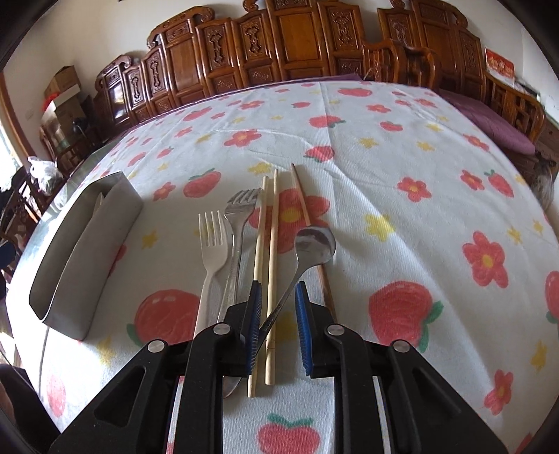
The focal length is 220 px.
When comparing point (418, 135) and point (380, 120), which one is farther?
point (380, 120)

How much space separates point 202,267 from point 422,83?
868 mm

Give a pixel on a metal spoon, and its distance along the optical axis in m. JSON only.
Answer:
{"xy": [313, 244], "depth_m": 0.147}

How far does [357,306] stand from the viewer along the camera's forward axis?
124mm

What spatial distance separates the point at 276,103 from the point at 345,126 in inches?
7.18

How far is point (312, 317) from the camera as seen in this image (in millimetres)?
88

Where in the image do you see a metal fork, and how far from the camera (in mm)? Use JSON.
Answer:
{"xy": [238, 224], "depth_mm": 168}

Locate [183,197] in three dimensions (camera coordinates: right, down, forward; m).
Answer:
(-0.109, -0.044, 0.229)

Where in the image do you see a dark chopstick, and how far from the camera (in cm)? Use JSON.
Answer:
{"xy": [304, 206], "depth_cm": 18.2}

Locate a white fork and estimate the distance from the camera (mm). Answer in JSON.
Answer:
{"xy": [211, 241], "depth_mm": 172}

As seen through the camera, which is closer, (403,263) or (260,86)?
(403,263)

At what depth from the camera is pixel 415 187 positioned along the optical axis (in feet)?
0.570

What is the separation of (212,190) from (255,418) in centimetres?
21.4

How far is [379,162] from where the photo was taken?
0.671 ft

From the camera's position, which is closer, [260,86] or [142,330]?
[142,330]

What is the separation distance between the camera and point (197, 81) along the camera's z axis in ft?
3.244

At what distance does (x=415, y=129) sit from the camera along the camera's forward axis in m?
0.241

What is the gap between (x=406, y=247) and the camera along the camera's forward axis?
140 mm

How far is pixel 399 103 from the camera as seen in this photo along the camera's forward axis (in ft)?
1.020

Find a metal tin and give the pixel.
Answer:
(66, 265)

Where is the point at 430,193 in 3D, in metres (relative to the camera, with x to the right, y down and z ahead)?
(0.146, -0.040, 0.166)

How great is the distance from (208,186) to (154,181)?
0.113 meters
